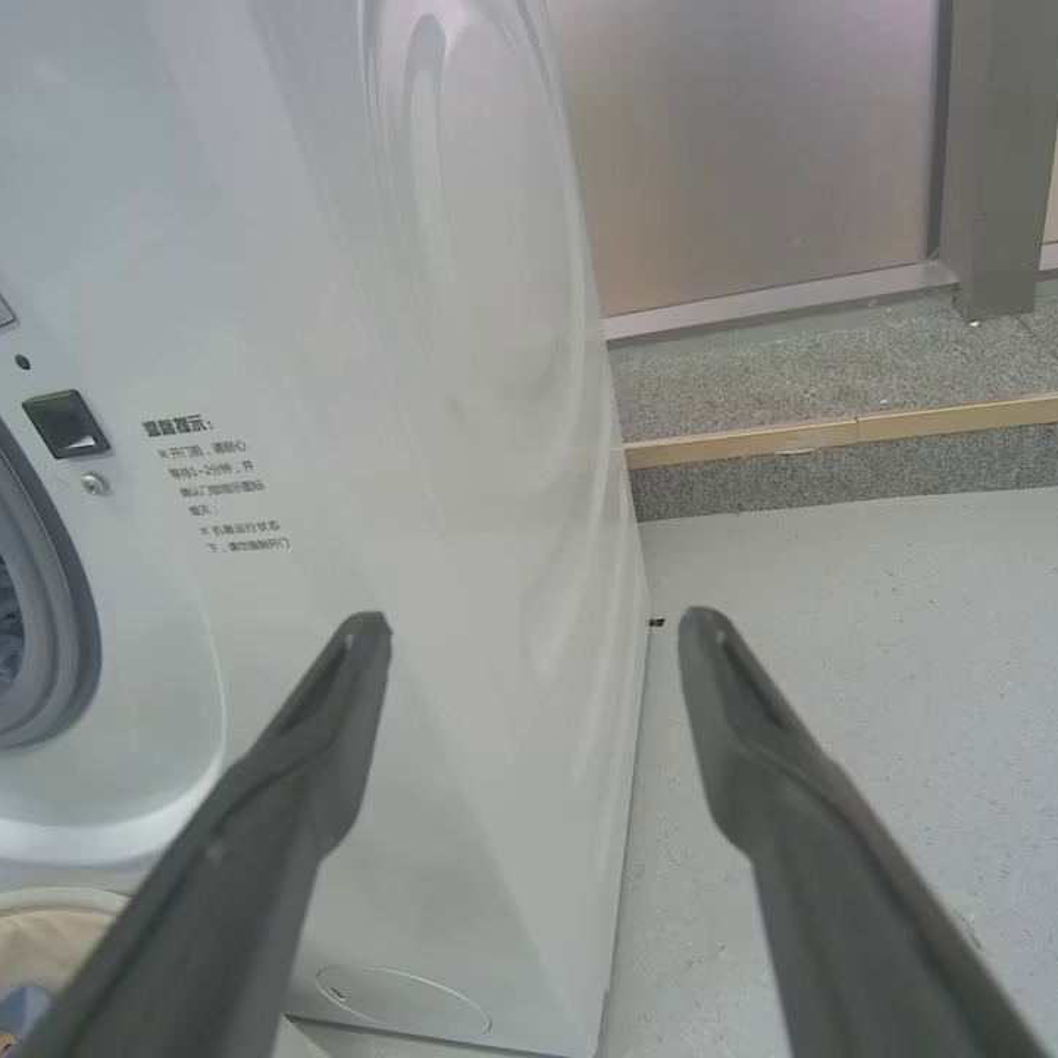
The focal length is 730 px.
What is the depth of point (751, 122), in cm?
98.5
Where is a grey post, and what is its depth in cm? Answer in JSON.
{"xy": [992, 193], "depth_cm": 89.4}
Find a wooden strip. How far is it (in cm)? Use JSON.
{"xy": [922, 423], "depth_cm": 82.9}
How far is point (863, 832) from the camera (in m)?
0.07
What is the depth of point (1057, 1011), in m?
0.43
